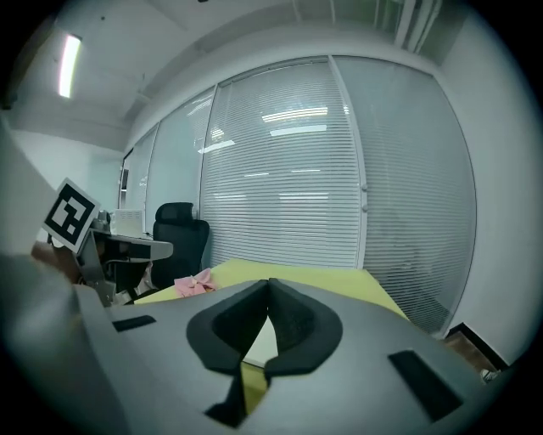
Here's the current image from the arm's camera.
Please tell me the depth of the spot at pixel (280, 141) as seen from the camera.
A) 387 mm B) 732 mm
B
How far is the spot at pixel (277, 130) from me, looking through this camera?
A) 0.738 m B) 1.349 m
A
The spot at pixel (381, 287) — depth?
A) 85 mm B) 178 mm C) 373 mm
C
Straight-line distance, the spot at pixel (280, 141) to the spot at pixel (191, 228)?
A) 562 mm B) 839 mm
B
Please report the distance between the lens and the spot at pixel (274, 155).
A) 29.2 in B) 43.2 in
A
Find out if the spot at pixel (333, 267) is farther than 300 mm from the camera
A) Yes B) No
A
